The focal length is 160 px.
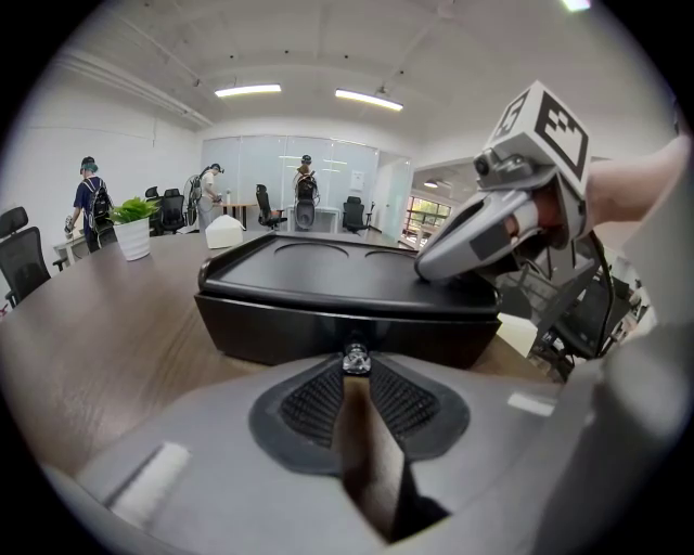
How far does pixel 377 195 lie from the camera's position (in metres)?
4.185

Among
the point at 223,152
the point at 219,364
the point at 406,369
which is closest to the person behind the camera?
the point at 406,369

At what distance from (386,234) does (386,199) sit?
98.1 centimetres

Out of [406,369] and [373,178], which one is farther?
[373,178]

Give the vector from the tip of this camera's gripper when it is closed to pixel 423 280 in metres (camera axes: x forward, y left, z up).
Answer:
(0.032, -0.060, 0.049)

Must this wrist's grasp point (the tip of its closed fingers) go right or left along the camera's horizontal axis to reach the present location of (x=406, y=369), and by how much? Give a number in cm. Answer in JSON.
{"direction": "right", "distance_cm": 2.3}

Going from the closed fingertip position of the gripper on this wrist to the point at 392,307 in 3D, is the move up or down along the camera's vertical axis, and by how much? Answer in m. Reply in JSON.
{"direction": "up", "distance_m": 0.033}

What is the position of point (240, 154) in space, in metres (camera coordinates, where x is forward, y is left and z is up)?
(2.831, 2.529, 2.815)

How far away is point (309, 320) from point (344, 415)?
0.071 m

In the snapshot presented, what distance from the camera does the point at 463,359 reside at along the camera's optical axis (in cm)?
13.0

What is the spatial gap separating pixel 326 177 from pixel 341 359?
4092mm

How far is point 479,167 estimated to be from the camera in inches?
4.55

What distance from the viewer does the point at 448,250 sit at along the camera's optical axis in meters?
0.111

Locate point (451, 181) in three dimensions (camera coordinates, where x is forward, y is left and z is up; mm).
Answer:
(3487, -2652, 2456)

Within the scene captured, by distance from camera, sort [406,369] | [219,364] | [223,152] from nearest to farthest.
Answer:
[406,369]
[219,364]
[223,152]

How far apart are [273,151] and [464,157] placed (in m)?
3.975

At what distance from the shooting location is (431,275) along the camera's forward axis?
131 millimetres

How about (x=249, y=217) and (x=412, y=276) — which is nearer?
(x=412, y=276)

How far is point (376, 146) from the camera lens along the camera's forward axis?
326.4cm

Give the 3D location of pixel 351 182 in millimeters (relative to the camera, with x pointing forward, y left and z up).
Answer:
(3562, -55, 2216)

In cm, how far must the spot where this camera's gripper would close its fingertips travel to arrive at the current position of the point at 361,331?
1.4

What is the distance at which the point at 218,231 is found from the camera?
13.50 inches

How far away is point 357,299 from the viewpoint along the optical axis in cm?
10.4

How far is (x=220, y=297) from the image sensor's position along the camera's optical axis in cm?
9.8

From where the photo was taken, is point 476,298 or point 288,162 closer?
point 476,298

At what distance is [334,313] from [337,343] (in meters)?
0.035

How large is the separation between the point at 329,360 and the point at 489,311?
129mm
